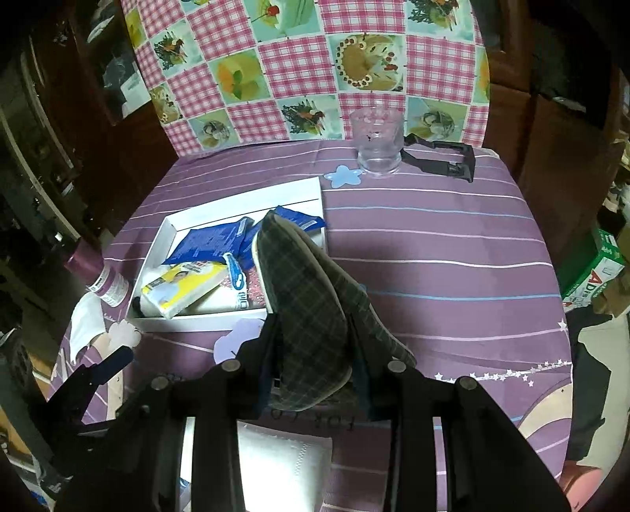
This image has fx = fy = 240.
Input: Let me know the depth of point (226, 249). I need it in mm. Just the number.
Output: 302
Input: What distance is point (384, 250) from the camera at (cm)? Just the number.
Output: 27
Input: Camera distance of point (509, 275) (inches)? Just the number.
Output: 8
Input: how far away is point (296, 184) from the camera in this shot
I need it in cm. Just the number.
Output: 33
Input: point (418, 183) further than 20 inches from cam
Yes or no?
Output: no
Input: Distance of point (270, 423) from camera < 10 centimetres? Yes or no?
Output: no
